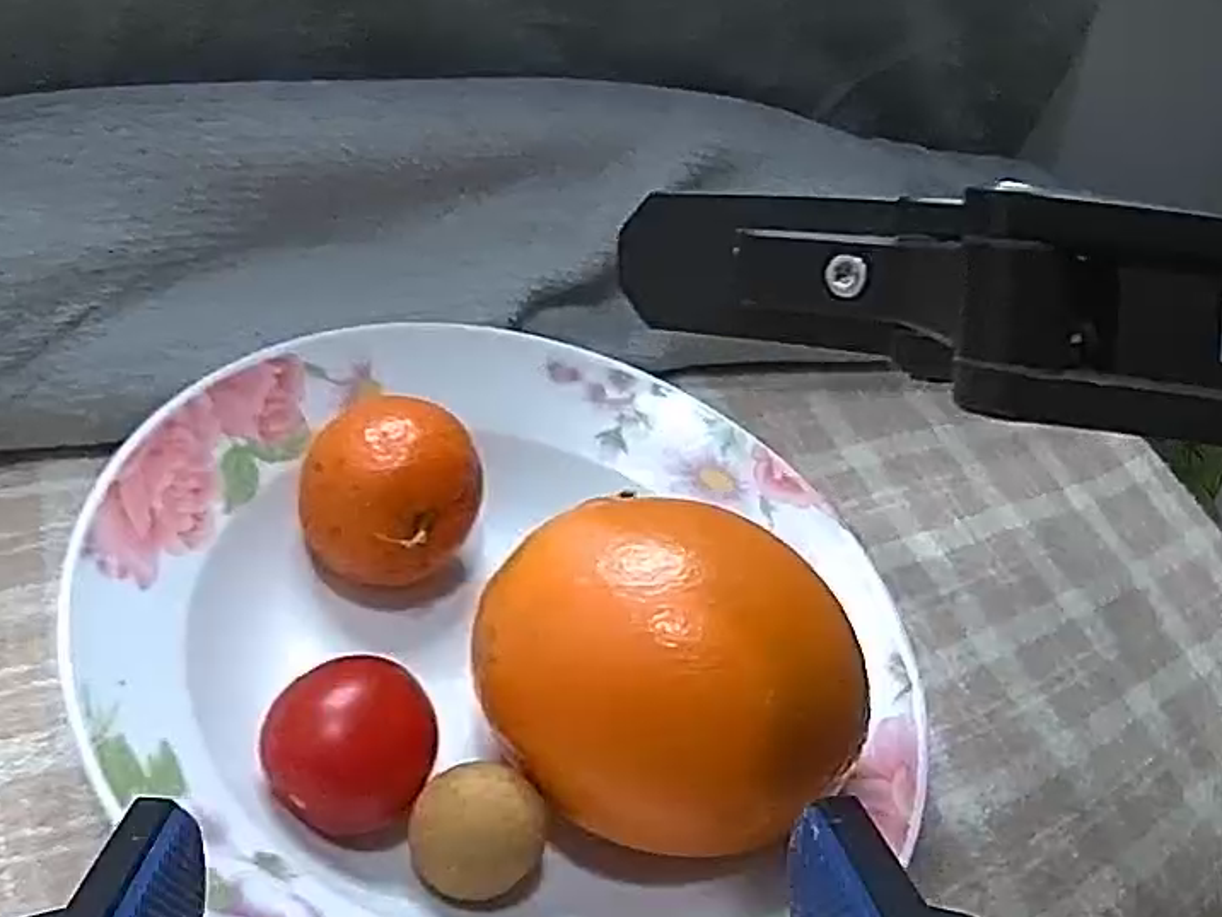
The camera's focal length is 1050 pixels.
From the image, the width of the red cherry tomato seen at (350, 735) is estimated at 1.2 inches.
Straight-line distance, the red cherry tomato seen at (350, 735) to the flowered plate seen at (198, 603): 1.9 inches.
